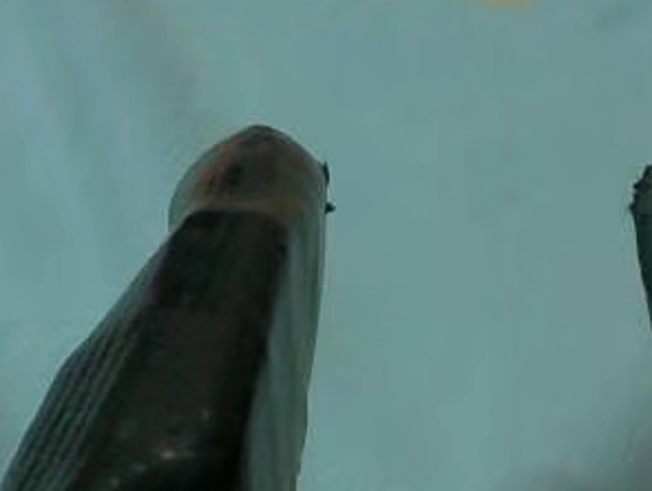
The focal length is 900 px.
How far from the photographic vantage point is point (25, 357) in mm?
213

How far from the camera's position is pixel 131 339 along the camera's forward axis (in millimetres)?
67

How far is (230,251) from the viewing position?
0.07 meters

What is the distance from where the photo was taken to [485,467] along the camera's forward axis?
0.644 ft

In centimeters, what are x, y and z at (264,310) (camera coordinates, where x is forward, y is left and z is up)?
(6.9, 0.4, -0.5)

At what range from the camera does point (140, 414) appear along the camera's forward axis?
0.06 meters

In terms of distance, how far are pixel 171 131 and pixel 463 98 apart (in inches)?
3.33

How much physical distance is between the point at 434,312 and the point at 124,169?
9.2cm

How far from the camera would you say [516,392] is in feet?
0.68

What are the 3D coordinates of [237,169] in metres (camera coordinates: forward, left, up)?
(0.091, 0.009, 0.008)

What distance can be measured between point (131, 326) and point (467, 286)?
16.2 cm

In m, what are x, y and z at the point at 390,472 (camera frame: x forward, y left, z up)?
(0.197, -0.014, -0.047)

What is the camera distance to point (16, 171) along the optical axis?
0.25 meters

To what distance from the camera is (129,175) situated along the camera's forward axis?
0.24 meters

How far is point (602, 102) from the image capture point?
259mm

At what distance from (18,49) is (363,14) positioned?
10.8 centimetres

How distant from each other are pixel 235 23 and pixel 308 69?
0.03 meters
